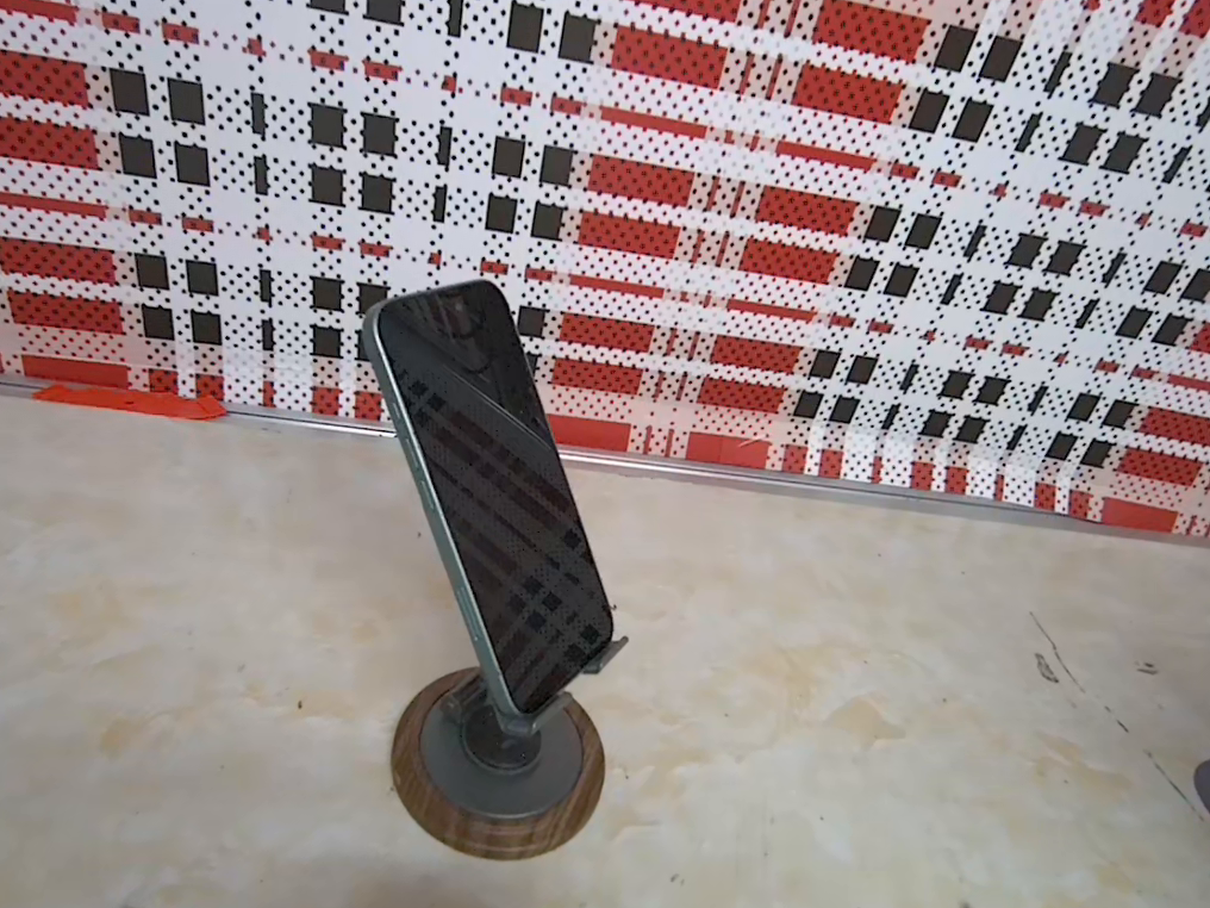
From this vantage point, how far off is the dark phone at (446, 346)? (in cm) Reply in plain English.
In camera coordinates, the dark phone at (446, 346) has a depth of 29 centimeters.

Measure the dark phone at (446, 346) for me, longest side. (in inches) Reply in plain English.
The maximum extent of the dark phone at (446, 346) is roughly 6 inches.

